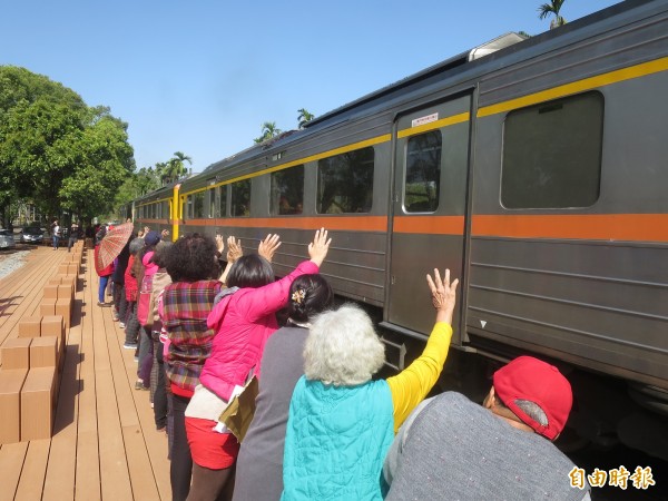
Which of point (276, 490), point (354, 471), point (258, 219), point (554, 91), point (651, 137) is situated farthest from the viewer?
point (258, 219)

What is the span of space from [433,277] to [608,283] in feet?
5.09

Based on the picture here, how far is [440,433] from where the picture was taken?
1377 mm

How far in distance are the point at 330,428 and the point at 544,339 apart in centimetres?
202

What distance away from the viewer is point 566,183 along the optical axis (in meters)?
3.25

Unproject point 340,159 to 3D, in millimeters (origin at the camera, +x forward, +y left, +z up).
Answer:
(5941, -70, 1034)

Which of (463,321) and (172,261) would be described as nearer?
(172,261)

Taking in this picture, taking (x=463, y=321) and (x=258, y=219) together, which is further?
(x=258, y=219)

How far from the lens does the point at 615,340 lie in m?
2.83

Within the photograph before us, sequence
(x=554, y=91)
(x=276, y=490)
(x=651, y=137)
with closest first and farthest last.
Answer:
(x=276, y=490) → (x=651, y=137) → (x=554, y=91)

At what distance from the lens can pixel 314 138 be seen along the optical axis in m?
6.56

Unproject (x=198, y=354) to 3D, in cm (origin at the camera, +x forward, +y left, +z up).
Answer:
(292, 76, -58)

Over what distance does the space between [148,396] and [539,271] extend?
400 cm

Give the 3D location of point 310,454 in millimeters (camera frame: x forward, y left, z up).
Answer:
(1756, 81, -688)

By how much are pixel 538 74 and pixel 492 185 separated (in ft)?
2.59

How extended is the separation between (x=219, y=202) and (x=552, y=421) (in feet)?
34.4

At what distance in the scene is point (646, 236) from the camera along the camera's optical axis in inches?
107

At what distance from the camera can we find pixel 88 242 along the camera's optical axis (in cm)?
3303

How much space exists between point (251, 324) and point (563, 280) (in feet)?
6.18

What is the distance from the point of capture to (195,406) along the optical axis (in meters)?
2.60

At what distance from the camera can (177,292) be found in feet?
9.64

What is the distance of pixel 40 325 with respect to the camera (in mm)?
6141

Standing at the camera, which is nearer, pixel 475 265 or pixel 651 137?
pixel 651 137
